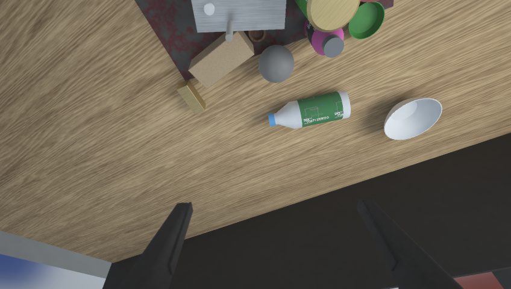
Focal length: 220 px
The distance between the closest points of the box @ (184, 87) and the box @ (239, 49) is 0.035m.
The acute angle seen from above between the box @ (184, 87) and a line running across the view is 68 degrees.
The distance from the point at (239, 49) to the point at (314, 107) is 0.196m.
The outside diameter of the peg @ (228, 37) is 0.010m.
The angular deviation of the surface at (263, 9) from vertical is 90 degrees.
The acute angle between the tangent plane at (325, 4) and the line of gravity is 90 degrees.
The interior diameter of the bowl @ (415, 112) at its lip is 0.119m.
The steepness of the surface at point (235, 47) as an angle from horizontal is 0 degrees.
